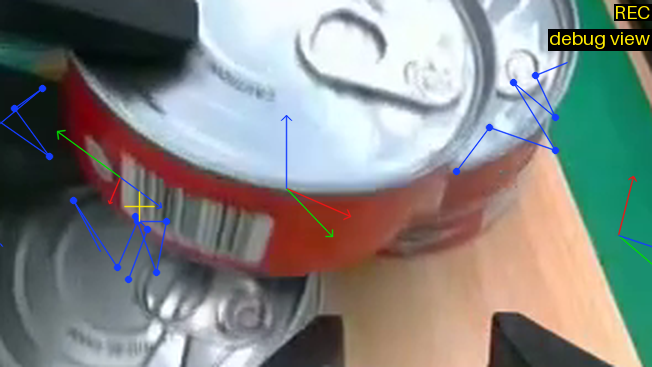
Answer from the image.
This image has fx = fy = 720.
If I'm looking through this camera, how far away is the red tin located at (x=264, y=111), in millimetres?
129
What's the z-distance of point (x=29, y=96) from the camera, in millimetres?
161
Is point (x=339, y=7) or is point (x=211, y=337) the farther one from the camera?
point (x=211, y=337)
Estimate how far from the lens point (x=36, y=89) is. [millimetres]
163
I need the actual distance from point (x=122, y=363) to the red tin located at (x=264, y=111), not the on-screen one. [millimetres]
73
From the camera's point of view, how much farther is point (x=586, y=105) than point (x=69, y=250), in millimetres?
117
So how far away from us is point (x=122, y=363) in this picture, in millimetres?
164
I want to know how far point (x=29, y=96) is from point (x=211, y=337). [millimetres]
67
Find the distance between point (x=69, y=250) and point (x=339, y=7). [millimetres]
85
